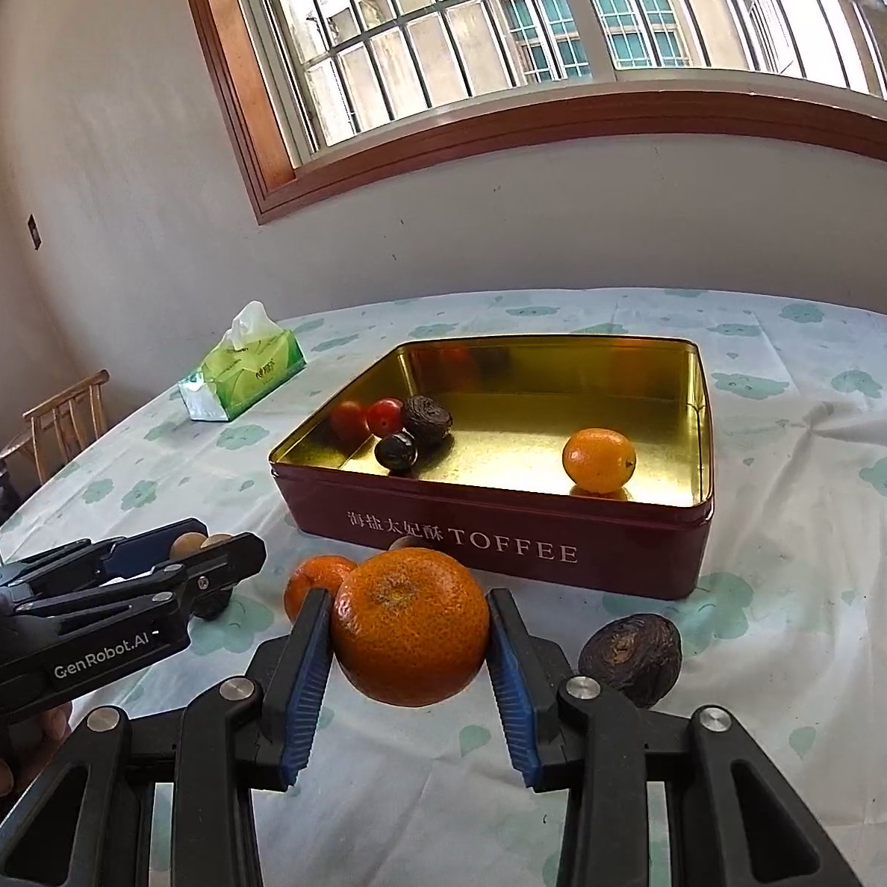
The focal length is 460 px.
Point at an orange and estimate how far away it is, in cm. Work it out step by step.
Location: (411, 614)
Endpoints: (331, 626), (488, 626)
Span in the image = 488 − 331 = 157 px
Actual span ≈ 3.7 cm
Depth = focal length × actual span ÷ span in the image = 460 × 3.7 ÷ 157 = 10.8 cm
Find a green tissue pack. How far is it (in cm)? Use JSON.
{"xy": [258, 355], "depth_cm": 49.4}
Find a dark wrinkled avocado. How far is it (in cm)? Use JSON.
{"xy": [635, 655], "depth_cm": 13.4}
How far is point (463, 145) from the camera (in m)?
0.589
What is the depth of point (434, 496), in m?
0.204
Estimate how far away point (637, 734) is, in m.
0.063
